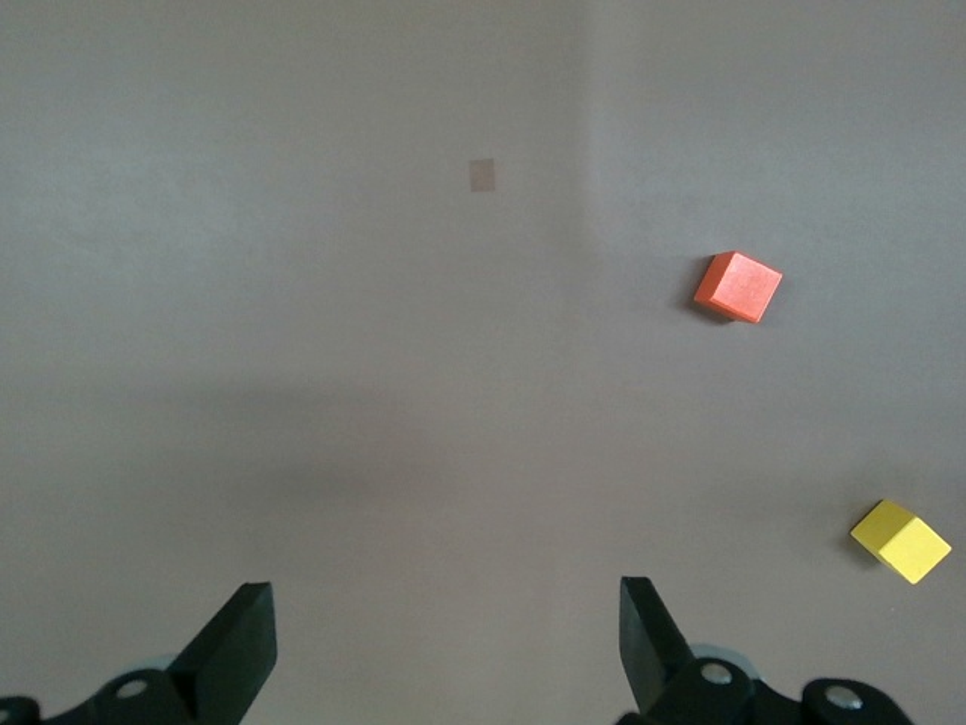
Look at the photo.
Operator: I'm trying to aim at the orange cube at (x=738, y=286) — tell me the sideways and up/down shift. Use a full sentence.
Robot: Before approaching the orange cube at (x=738, y=286), the arm must first move 23.3 centimeters right and 10.5 centimeters up.
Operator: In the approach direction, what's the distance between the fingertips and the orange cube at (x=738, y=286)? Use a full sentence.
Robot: Depth-wise, along the approach, the orange cube at (x=738, y=286) lies in front of the fingers by 36.5 centimeters.
